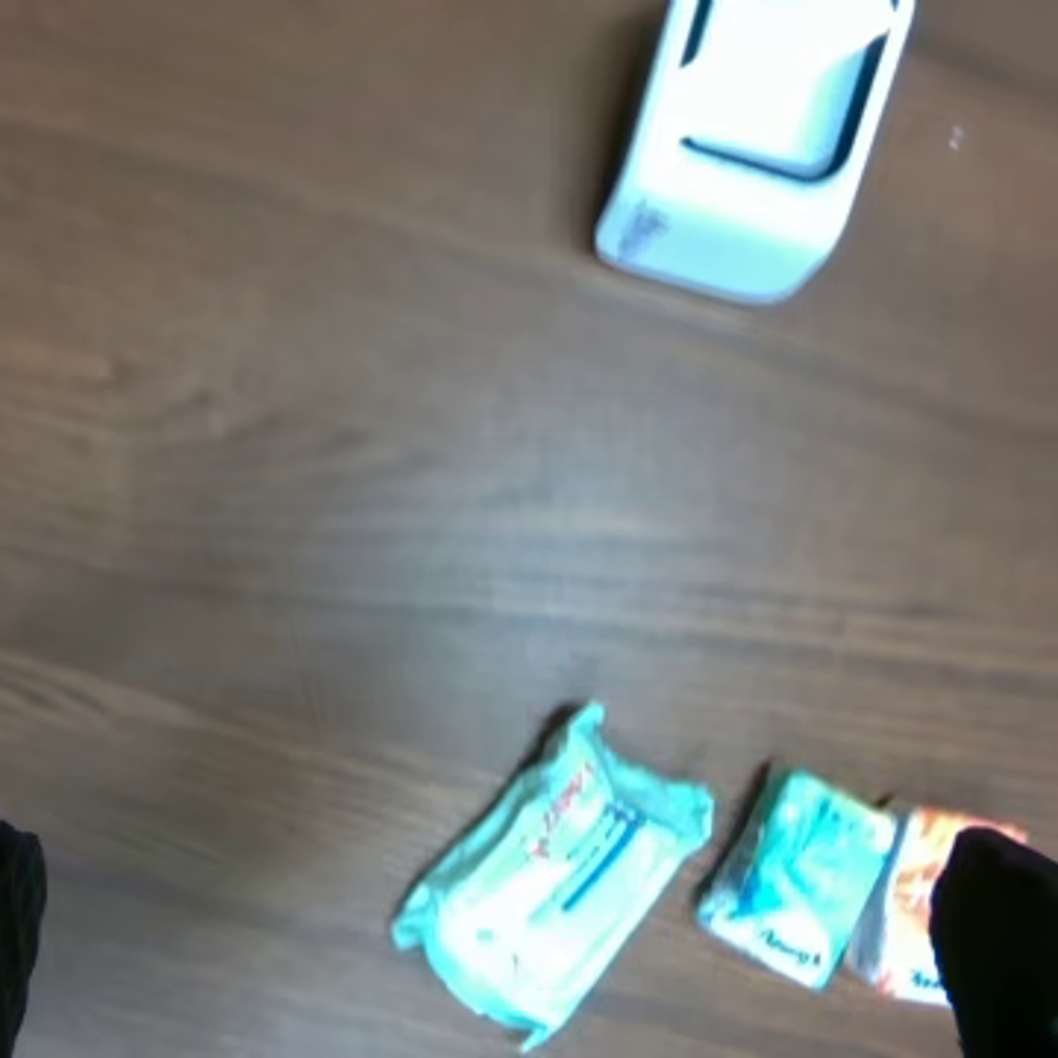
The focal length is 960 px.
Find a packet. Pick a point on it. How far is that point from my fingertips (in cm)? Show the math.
Where the fingertips would meet: pixel (469, 869), depth ≈ 9.5 cm
Packet: pixel (524, 909), depth ≈ 36.6 cm
Forward = object depth − fingertip depth = 36.6 − 9.5 = 27.1 cm
Right of the fingertips ≈ 1.8 cm
Down from the fingertips ≈ 11.1 cm
Straight-line distance = √(forward² + right² + down²) = √(27.1² + 1.8² + 11.1²) = 29.3 cm
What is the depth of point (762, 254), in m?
0.381
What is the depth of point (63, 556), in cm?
37.7
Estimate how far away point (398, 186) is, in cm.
40.9
